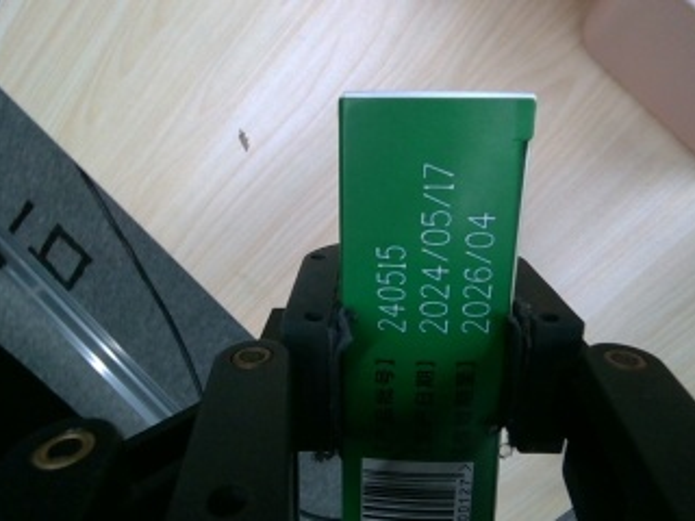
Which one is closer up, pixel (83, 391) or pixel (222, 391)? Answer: Pixel (222, 391).
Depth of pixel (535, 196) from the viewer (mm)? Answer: About 324 millimetres.
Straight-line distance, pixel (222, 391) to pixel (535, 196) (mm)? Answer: About 305 millimetres.
